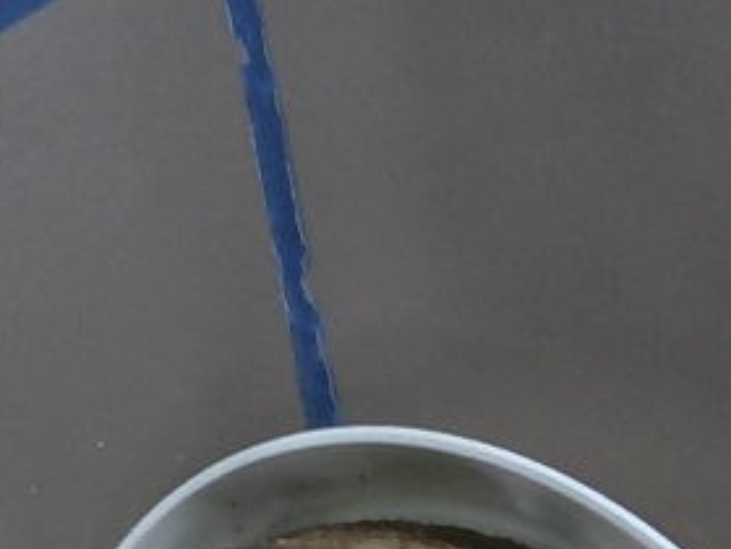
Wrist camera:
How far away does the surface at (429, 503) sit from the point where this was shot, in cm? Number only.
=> 28.8
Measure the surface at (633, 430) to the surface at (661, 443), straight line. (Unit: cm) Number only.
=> 0.7
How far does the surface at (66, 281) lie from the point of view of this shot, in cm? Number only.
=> 36.0
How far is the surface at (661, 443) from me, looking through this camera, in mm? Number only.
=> 264
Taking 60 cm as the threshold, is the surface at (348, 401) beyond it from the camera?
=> No
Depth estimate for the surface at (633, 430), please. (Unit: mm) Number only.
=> 268
